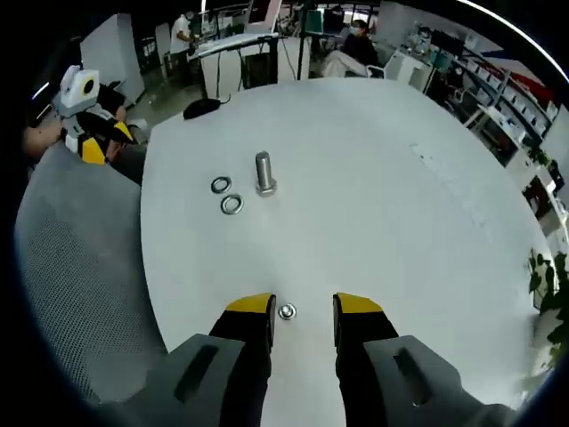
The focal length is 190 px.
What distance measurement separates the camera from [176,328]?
0.185 metres

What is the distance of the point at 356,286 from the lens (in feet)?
0.699

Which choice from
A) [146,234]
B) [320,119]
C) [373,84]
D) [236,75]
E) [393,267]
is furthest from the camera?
[236,75]

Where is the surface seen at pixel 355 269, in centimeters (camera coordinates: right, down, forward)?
(9.2, 7.3, 22.5)

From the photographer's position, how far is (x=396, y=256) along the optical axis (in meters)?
0.230

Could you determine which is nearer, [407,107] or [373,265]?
[373,265]

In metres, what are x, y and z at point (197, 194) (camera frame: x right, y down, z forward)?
(-0.150, -0.032, 0.297)

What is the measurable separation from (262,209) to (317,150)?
0.164 metres

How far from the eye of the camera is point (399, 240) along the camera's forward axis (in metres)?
0.243

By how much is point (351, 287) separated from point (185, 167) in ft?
1.176

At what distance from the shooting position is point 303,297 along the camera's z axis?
0.689ft

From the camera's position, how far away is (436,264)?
216mm

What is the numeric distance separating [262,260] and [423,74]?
4.410 metres

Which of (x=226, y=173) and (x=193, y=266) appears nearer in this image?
(x=193, y=266)

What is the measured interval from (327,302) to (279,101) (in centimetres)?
49.8

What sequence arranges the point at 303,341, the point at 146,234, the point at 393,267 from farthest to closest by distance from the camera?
the point at 146,234, the point at 393,267, the point at 303,341

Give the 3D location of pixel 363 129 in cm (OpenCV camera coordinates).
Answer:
(18.7, -20.3, 39.1)

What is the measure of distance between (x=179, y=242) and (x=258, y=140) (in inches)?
9.68

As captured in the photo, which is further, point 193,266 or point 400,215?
point 400,215

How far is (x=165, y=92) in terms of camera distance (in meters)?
2.675

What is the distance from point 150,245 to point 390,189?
1.375 ft

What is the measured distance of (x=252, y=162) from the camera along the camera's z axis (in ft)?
1.082

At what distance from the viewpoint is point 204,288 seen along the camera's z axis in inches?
8.53
